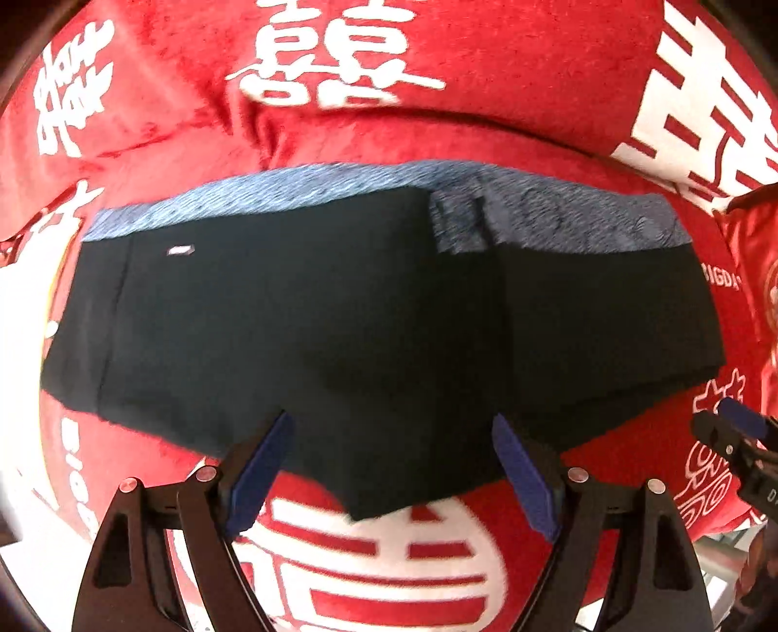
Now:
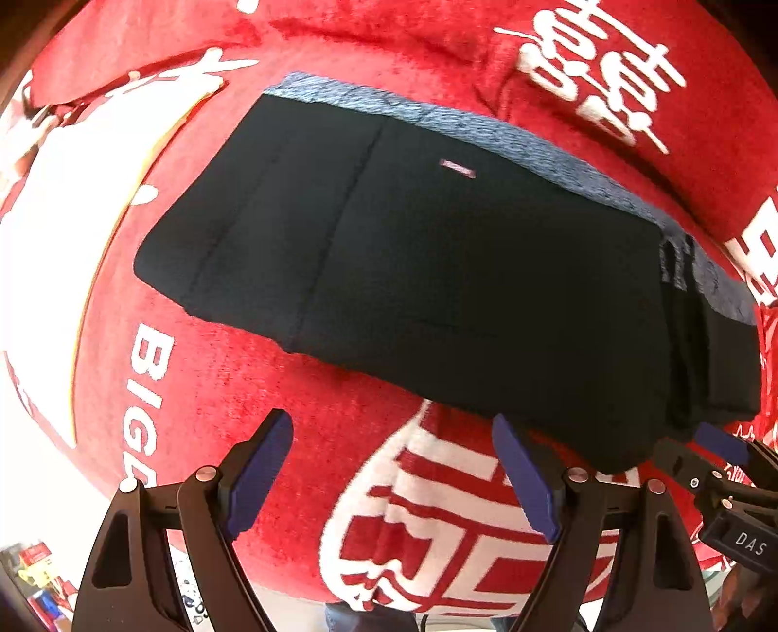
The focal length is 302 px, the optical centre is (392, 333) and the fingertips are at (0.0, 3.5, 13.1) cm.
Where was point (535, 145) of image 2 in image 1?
[237, 187]
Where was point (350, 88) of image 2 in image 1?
[118, 216]
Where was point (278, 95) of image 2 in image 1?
[87, 240]
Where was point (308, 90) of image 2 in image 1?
[97, 231]
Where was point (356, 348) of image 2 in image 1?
[136, 418]
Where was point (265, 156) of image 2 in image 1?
[84, 292]
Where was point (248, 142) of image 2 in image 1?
[78, 283]
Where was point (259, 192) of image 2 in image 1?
[83, 322]
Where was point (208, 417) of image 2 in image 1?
[103, 470]
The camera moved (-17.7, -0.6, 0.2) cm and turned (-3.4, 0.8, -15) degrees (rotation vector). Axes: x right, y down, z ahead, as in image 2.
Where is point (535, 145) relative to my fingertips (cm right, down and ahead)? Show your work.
Same point in image 1: (237, 187)
Lens distortion: too large to triangulate
Depth by eye ~ 16.0 cm
Right of the camera ~ 9.8 cm
Down from the camera ~ -12.9 cm
Offset = (right, down, depth) - fingertips = (9.8, -12.9, 16.0) - (0.0, 3.5, 13.1) = (9.8, -16.4, 2.9) cm
Between the fingers? no
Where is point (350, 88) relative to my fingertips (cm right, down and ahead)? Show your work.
Same point in image 1: (118, 216)
Lens distortion: too large to triangulate
Depth by eye ~ 15.0 cm
Right of the camera ~ -2.8 cm
Down from the camera ~ -16.4 cm
Offset = (right, down, depth) - fingertips = (-2.8, -16.4, 15.0) - (0.0, 3.5, 13.1) = (-2.8, -19.9, 1.9) cm
Between the fingers? no
